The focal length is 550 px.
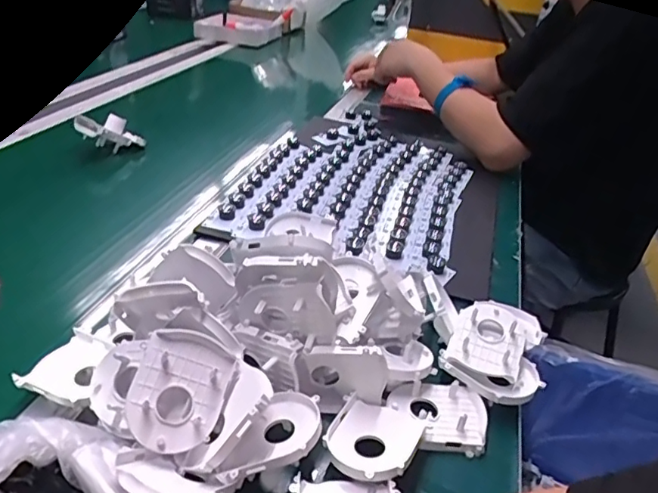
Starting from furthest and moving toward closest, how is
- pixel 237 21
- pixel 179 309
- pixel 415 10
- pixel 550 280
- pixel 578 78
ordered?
pixel 237 21
pixel 415 10
pixel 550 280
pixel 578 78
pixel 179 309

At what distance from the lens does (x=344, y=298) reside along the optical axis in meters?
0.48

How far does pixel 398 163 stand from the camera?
0.88m

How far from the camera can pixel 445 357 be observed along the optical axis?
499mm

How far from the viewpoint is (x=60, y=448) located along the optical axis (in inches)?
14.57

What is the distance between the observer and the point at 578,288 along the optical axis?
3.452 feet

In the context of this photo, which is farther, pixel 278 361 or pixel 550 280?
pixel 550 280

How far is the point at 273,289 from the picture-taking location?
1.449 feet

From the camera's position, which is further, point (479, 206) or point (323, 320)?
point (479, 206)

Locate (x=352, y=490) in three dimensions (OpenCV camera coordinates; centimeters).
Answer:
(1.7, 17.6, 40.0)

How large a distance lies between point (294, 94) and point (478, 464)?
1.55 m

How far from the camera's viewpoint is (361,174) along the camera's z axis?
827mm

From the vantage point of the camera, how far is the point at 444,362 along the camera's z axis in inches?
19.57

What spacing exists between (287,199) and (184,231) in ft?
0.49

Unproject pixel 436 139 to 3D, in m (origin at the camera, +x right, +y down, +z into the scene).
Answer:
(0.195, -0.193, 0.998)

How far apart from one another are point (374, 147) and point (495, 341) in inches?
19.16

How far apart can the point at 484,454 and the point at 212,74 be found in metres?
1.47

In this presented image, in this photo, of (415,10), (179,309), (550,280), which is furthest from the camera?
(415,10)

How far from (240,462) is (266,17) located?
140.5 centimetres

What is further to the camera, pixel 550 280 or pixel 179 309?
pixel 550 280

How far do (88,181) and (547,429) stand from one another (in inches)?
30.60

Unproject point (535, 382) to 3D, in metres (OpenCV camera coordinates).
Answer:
(0.182, 0.120, 0.487)

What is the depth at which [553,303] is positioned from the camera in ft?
3.57
